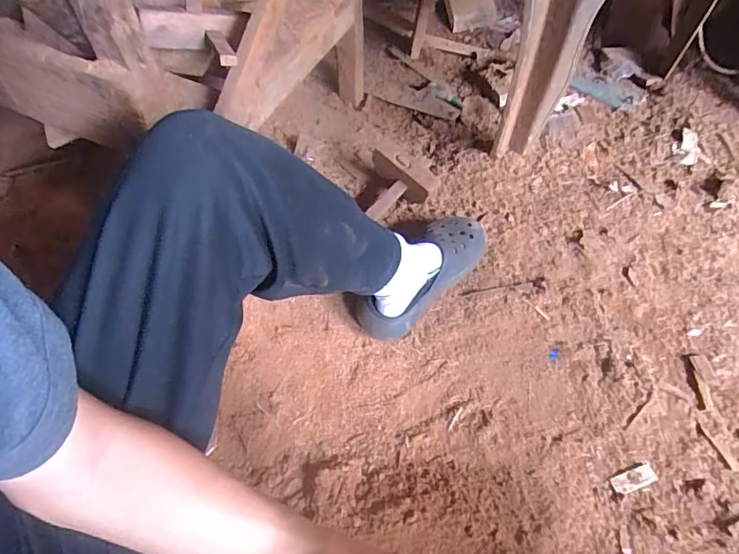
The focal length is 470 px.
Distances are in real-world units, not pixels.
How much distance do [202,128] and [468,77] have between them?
88.2cm

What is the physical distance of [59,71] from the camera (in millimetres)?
499

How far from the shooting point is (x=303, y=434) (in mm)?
650

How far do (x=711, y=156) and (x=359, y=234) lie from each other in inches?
31.99

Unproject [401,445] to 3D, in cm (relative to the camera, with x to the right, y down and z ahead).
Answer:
(4.3, 23.0, 64.0)

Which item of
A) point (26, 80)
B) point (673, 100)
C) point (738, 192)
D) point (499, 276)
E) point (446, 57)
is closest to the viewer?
point (26, 80)

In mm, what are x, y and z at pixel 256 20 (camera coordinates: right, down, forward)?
(-139, -314, 574)

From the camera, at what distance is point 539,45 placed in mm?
764

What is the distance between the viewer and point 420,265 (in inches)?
26.53

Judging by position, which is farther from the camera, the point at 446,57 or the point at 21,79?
the point at 446,57

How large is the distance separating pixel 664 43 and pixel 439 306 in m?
0.884

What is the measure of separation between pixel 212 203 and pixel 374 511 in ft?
1.401

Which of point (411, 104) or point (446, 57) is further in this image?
point (446, 57)

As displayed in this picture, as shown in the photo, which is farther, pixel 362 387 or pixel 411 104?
pixel 411 104

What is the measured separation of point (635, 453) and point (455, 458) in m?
0.251

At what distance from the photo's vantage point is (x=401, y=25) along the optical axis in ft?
3.750

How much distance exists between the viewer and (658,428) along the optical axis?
670 millimetres

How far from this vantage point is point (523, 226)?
2.796 ft

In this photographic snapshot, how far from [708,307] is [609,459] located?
1.085 feet

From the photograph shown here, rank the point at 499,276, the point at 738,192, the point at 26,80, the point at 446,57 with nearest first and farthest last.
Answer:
the point at 26,80 → the point at 499,276 → the point at 738,192 → the point at 446,57

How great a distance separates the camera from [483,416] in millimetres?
666

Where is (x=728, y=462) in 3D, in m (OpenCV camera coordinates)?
(0.496, 0.256, 0.646)

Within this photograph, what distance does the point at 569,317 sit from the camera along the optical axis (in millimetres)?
755
